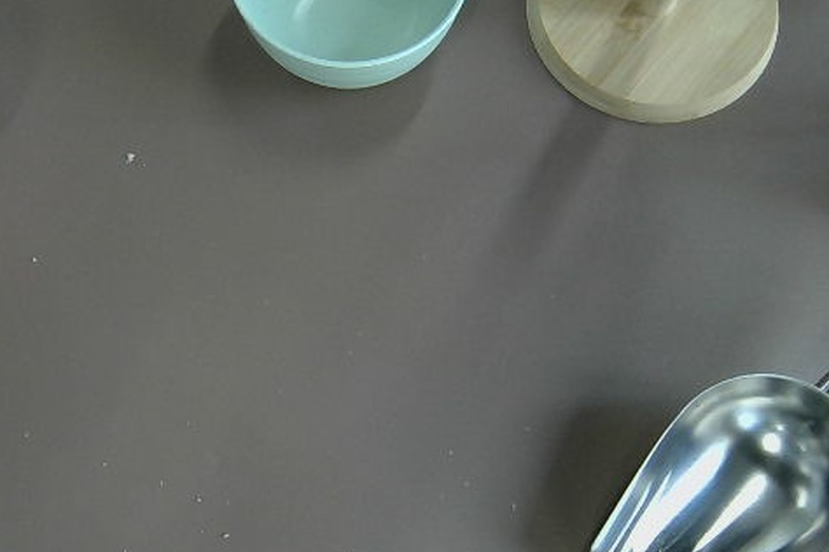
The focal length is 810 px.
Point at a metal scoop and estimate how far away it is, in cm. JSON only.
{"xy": [752, 488], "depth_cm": 40.9}
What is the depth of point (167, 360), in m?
0.450
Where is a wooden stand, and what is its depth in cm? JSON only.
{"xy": [653, 48], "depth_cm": 47.7}
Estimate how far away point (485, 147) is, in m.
0.477
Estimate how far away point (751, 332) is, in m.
0.449
